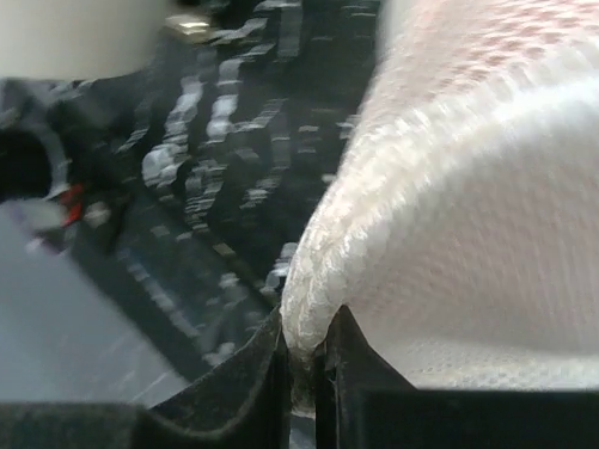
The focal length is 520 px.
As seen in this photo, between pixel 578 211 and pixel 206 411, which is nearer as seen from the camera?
pixel 206 411

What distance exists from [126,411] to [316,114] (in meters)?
0.297

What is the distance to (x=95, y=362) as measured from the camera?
516 mm

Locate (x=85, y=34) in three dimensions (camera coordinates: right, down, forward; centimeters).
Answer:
(-10.5, -9.3, 26.8)

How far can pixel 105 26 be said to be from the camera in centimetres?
27.6

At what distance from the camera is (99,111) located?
17.47 inches

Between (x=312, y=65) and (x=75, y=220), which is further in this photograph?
(x=75, y=220)

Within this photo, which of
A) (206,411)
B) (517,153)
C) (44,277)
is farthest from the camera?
(44,277)

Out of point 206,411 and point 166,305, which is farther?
point 166,305

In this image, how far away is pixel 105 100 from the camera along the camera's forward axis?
0.437 m

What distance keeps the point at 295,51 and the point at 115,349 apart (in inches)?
12.86

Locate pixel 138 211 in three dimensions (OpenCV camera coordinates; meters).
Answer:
(-0.131, -0.010, 0.437)

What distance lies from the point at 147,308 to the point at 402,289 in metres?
0.336

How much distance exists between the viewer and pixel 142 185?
1.401 feet

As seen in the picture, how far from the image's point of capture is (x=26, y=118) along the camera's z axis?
50.9 cm

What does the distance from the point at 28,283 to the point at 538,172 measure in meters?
0.557

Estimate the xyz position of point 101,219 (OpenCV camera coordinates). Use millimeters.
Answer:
(-171, -4, 463)

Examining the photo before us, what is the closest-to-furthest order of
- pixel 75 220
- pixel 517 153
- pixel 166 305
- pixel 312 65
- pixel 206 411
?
pixel 206 411 → pixel 517 153 → pixel 312 65 → pixel 166 305 → pixel 75 220

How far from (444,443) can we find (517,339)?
0.574 ft

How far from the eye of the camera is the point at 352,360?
0.095 meters

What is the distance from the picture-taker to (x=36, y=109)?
1.636ft

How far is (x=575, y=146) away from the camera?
0.471 ft
